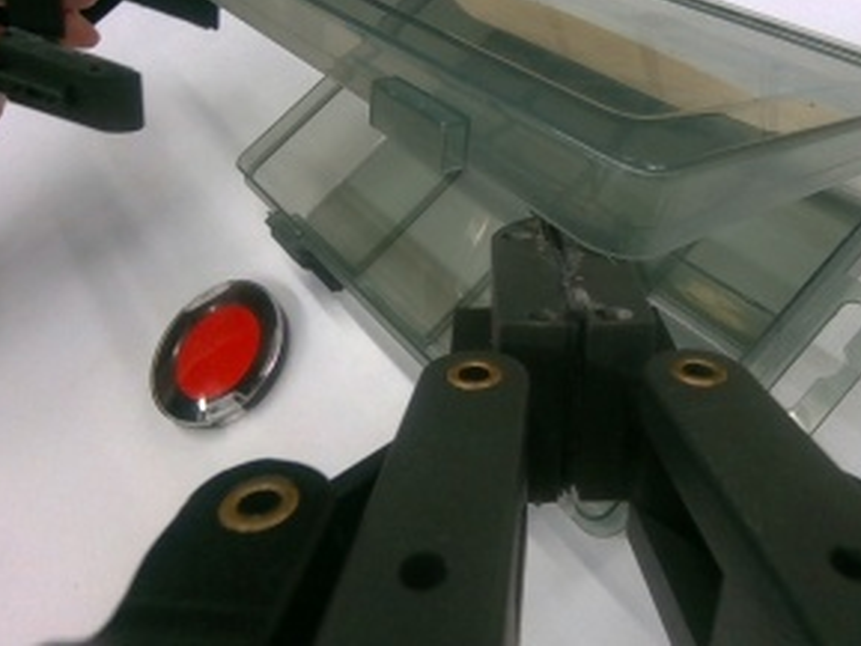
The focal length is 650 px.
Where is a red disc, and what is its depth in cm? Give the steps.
Position in the image: (218, 355)
Edges: (181, 389), (255, 316)
Size in the image = √((255 − 181)² + (389 − 316)²) = 104 px
Real size ≈ 4.0 cm
Distance = focal length × real size / size in the image = 650 × 4.0 / 104 = 25.0 cm
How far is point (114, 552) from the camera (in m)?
0.236
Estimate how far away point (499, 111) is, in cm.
10.3
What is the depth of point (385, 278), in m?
0.250
